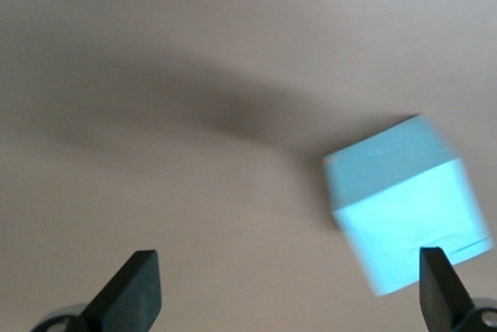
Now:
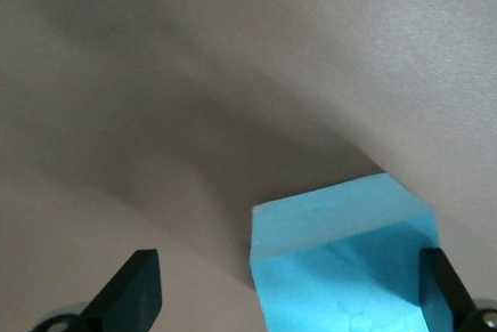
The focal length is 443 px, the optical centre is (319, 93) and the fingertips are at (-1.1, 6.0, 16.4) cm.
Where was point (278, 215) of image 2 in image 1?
[346, 164]
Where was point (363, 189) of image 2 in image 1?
[405, 135]
